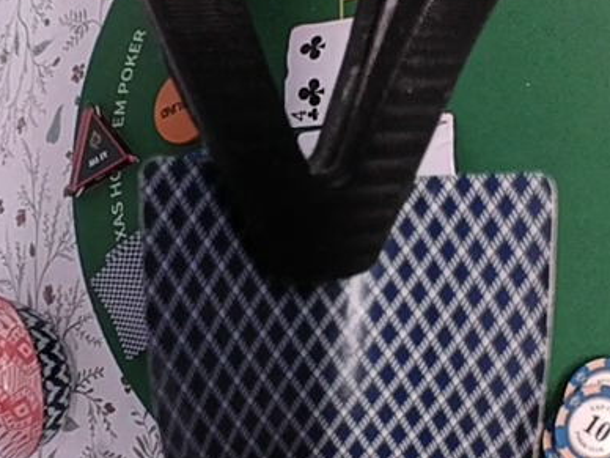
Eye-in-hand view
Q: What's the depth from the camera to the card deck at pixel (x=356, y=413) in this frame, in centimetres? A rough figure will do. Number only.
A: 6
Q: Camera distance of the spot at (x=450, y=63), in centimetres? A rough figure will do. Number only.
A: 6
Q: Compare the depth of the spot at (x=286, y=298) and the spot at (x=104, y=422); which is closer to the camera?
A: spot at (x=286, y=298)
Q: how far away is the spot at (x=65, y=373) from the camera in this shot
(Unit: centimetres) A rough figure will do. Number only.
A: 33
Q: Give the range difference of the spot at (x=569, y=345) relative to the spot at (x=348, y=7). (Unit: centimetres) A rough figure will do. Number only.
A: -6
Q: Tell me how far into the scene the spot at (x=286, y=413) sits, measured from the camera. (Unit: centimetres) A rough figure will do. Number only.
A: 6
